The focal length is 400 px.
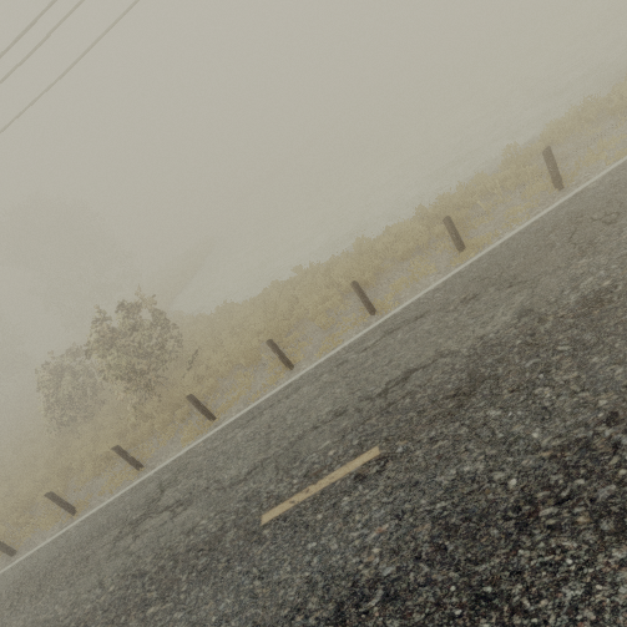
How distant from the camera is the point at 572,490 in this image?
13.5 feet

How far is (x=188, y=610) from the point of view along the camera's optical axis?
5.66 meters

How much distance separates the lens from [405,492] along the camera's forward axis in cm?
517

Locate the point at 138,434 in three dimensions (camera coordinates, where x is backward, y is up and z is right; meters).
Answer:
(-12.46, -3.90, -5.61)

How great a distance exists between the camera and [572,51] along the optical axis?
19.5 meters

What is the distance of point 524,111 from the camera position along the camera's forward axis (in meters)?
16.7

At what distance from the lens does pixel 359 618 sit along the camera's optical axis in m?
4.28

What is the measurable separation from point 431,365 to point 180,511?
5.68 metres

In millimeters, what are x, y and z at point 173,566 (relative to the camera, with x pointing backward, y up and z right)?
(-6560, -4344, -2400)

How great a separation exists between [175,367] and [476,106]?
20753 millimetres

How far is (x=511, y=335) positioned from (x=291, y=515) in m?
4.42

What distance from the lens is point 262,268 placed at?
22518 mm

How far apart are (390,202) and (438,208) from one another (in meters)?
6.12

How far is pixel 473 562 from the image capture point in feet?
13.5

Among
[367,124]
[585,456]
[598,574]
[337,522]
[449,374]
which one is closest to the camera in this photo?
[598,574]

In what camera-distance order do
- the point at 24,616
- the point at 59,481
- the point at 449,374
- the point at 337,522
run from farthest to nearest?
1. the point at 59,481
2. the point at 24,616
3. the point at 449,374
4. the point at 337,522

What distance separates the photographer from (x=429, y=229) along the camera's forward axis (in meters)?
12.1

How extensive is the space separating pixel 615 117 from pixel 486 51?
33.3m

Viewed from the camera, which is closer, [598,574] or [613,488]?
[598,574]

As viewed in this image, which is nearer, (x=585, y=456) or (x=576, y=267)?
(x=585, y=456)

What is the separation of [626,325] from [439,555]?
3.78 metres

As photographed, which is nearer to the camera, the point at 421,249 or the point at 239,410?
the point at 239,410
